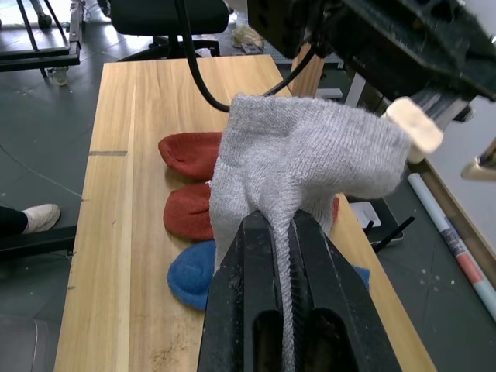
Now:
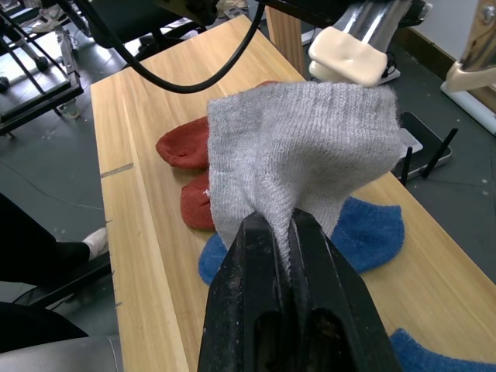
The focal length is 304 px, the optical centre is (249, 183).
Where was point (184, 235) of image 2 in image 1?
[161, 238]
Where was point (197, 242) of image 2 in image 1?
[171, 249]
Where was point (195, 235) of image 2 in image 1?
[172, 241]
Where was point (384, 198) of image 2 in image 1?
[356, 259]
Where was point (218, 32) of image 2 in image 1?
[243, 61]
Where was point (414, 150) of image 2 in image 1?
[374, 225]
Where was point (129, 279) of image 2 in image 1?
[91, 265]
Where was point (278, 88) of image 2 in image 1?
moved
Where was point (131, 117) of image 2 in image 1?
[137, 107]
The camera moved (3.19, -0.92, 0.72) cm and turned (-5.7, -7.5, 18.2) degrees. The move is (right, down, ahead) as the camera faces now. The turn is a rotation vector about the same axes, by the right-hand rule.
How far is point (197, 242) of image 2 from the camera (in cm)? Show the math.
Match in image 1: (171, 249)
Lens distortion: small
Corrected for the turn = (171, 249) rotated by (5.7, 7.5, -18.2) degrees = (231, 231)
Parallax in x = 231 - 197 = 34 px
Pixels from centre = 231 - 249 = -18 px
Depth = (focal length * move right - pixels from centre * move ahead) / parallax = (304 * 3.19 - (-18) * 0.72) / 34 = (969.76 - (-12.96)) / 34 = 982.72 / 34 = 28.9 cm
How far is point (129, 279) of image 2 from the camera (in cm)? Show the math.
Match in image 1: (91, 265)
Lens distortion: small
Corrected for the turn = (91, 265) rotated by (5.7, 7.5, -18.2) degrees = (167, 266)
Parallax in x = 167 - 129 = 38 px
Pixels from centre = 167 - 249 = -82 px
Depth = (focal length * move right - pixels from centre * move ahead) / parallax = (304 * 3.19 - (-82) * 0.72) / 38 = (969.76 - (-59.04)) / 38 = 1028.8 / 38 = 27.1 cm
